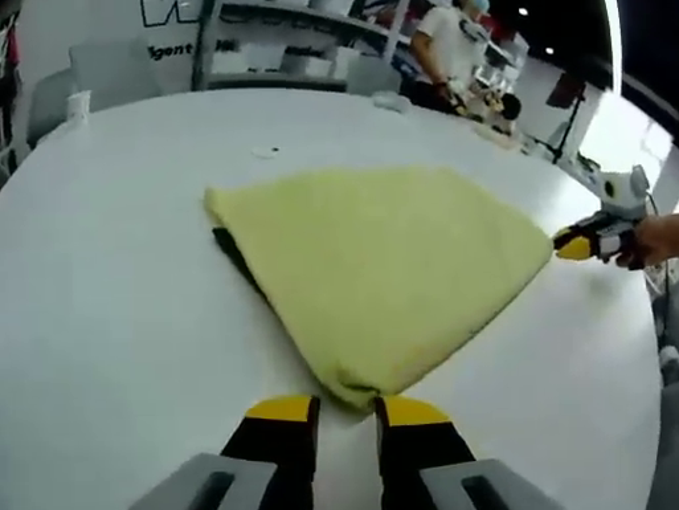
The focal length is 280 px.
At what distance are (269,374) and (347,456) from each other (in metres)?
0.055

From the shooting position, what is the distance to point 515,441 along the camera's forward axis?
112 mm

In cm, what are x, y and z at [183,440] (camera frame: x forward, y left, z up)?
(9.1, 7.1, -8.1)

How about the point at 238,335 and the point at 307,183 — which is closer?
the point at 238,335

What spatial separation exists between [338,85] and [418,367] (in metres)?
2.398

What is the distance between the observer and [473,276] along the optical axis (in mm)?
212

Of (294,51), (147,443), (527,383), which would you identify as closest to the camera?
(147,443)

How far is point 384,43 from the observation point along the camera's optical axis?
2.404 metres

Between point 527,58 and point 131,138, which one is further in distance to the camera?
point 527,58

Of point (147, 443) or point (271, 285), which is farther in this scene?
point (271, 285)

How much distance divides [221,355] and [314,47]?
293.6cm

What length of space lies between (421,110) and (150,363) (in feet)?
4.272

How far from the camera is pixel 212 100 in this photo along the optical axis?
0.572 m

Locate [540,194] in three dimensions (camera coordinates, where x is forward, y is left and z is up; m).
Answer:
(0.551, -0.490, 0.158)

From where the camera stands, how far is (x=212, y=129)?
1.270ft

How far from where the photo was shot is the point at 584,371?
0.157m

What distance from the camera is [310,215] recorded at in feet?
0.740

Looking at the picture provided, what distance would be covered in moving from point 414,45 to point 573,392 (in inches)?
59.73

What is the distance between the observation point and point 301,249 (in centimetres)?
19.2

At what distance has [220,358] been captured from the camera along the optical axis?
0.128 m

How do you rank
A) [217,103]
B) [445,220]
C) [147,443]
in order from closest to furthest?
[147,443]
[445,220]
[217,103]

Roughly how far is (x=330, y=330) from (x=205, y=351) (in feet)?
0.223

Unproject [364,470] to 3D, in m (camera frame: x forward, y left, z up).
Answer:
(0.097, -0.010, -0.095)
